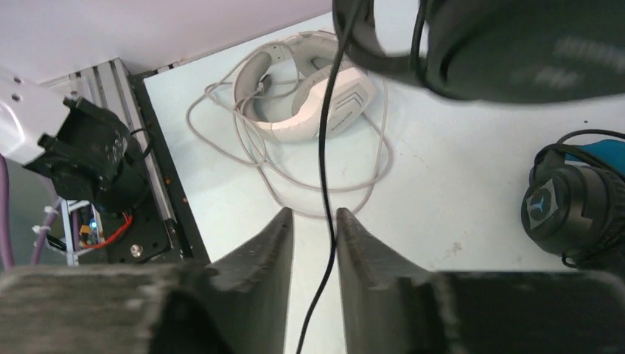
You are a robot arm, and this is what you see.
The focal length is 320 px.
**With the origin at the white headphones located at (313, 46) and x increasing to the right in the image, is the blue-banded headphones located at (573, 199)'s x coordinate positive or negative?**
positive

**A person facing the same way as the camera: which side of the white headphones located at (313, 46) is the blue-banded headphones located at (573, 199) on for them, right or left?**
right

